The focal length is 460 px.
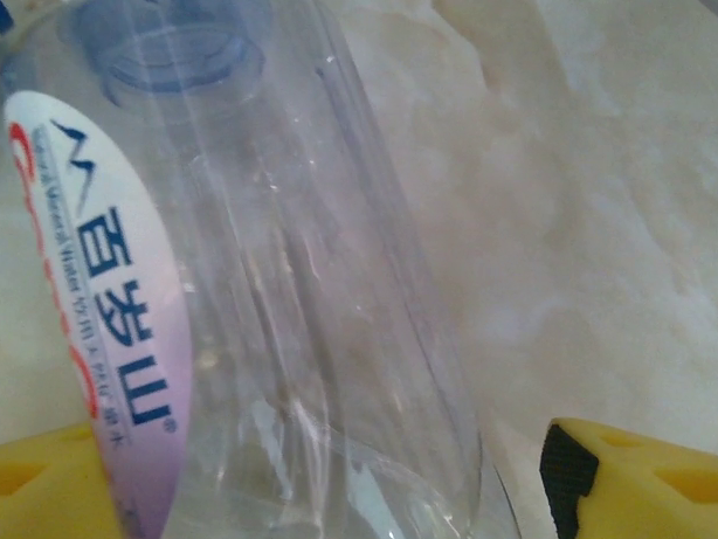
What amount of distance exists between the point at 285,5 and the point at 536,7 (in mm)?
70

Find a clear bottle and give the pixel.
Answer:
(331, 337)

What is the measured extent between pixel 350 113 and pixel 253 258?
0.143ft

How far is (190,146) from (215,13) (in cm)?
3.3

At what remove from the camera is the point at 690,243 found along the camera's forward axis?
0.128m

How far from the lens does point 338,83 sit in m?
0.114

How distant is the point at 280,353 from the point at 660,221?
108 mm

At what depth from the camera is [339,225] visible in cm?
10.9

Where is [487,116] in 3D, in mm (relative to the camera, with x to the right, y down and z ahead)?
(34, -40, 121)

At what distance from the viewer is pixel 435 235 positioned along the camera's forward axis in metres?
0.114

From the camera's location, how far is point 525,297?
0.381 ft

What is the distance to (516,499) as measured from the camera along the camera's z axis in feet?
0.356

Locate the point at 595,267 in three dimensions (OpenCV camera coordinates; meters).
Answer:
(0.062, -0.001, 0.121)

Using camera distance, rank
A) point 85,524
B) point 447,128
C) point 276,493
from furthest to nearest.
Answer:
point 447,128, point 276,493, point 85,524

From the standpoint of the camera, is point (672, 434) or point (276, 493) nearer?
point (276, 493)

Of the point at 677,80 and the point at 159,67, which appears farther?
the point at 677,80

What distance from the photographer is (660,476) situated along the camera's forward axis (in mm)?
69

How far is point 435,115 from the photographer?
0.118 metres
